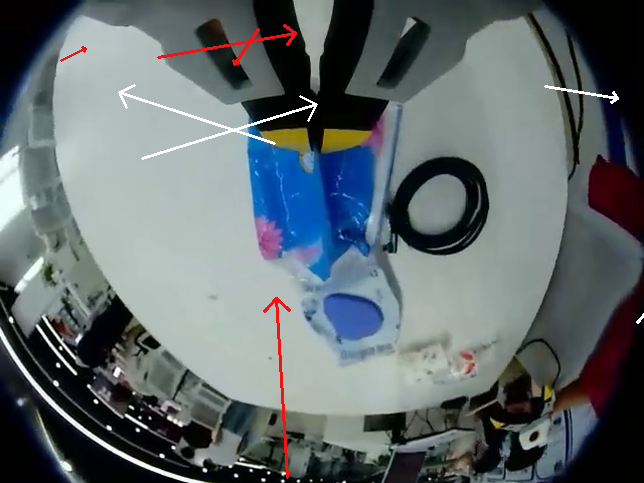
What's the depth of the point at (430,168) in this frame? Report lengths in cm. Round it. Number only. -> 17
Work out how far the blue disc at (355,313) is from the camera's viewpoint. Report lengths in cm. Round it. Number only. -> 27
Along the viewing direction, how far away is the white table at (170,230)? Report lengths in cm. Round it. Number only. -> 28
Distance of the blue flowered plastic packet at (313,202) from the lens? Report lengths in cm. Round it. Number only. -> 13
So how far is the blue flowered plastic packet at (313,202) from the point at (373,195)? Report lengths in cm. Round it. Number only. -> 5
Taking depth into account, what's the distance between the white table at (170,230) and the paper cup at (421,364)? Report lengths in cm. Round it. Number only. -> 45
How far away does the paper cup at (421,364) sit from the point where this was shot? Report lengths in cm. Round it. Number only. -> 28
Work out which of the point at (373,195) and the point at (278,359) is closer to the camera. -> point at (373,195)
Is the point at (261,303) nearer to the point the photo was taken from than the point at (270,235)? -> No
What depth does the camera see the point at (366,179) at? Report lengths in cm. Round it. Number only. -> 14
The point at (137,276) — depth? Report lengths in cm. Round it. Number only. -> 38
